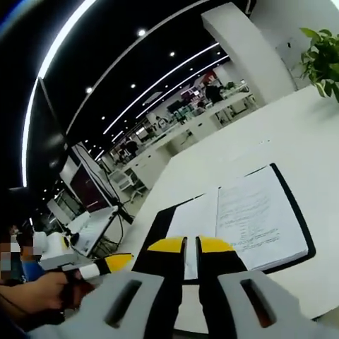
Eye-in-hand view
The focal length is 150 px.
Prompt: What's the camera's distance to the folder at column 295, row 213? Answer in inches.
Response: 8.3 in

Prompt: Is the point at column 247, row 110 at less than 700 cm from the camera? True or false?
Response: true

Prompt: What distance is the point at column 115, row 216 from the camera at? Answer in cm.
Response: 57.9 cm

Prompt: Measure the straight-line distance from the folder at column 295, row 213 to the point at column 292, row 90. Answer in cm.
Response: 303.2 cm

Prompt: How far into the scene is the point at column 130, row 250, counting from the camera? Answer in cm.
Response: 51.1 cm

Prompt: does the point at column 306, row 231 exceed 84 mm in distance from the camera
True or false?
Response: true

